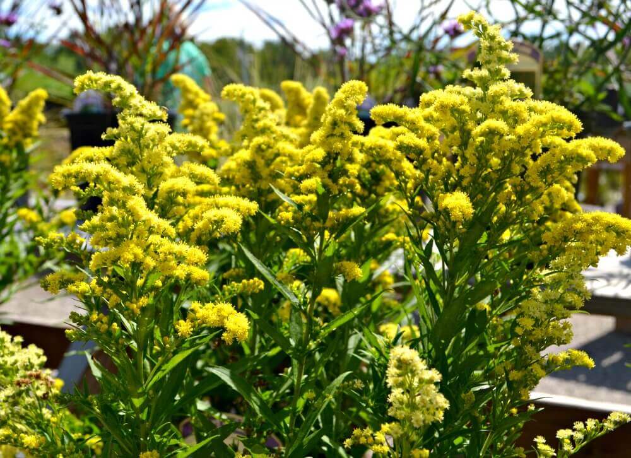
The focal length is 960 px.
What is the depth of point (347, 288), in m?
1.06
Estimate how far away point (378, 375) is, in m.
0.95
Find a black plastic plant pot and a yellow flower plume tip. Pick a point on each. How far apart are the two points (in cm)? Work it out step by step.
Black plastic plant pot: pixel (96, 127), depth ≈ 185.2 cm
Yellow flower plume tip: pixel (414, 388), depth ≈ 73.8 cm
Gap in the image plane ≈ 59.0 cm
Depth gap = 185.2 - 73.8 = 111.4 cm
Distance = √(gap in the image plane² + depth gap²) = √(59.0² + 111.4²) = 126.1 cm
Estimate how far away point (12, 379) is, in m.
0.97
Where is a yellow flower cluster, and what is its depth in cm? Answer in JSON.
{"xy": [144, 212], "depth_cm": 82.7}
